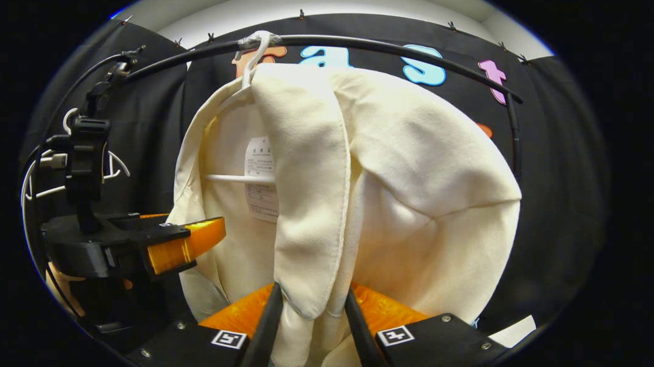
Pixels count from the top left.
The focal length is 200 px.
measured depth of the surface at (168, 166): 711 millimetres
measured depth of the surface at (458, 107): 648 millimetres
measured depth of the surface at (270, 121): 110 millimetres
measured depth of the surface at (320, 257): 101 millimetres
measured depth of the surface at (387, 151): 95 millimetres
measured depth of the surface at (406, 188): 93 millimetres
